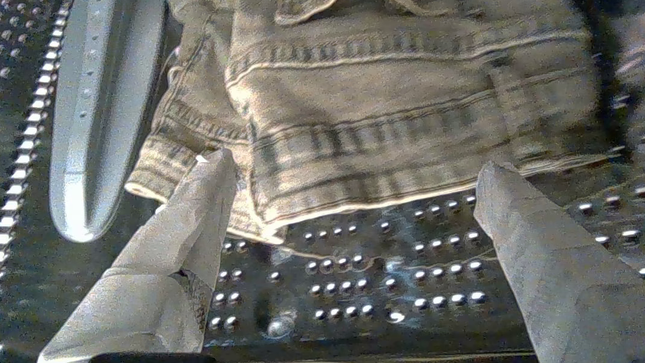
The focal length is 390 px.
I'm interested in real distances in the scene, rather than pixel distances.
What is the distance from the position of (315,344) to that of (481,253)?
11.0 cm

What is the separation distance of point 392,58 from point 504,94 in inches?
2.02

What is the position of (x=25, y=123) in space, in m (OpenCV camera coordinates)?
(-0.224, -0.044, 0.295)

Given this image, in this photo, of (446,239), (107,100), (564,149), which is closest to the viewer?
(564,149)

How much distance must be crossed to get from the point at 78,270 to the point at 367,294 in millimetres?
197

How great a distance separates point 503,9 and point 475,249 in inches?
4.71

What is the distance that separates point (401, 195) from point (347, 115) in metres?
0.045

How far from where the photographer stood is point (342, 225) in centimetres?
25.6

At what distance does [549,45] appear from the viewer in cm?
17.0

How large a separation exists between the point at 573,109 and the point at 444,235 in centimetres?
9.0

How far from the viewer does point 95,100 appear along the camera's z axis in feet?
0.924

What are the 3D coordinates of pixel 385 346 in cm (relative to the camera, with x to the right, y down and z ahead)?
(3.5, 9.2, 21.7)

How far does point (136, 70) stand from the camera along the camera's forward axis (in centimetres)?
31.3

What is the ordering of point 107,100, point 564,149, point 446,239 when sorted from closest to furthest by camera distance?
point 564,149
point 446,239
point 107,100

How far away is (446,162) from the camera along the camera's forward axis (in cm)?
17.2

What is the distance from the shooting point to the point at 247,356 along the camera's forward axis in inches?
9.57

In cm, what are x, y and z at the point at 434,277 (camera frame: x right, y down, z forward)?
(6.2, 5.3, 21.5)

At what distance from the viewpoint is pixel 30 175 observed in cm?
28.3

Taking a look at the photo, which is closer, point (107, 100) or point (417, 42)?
point (417, 42)

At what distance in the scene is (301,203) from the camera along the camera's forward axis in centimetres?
17.0

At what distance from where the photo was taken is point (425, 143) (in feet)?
0.576

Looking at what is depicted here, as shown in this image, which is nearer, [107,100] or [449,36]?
[449,36]

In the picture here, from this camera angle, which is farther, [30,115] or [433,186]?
[30,115]
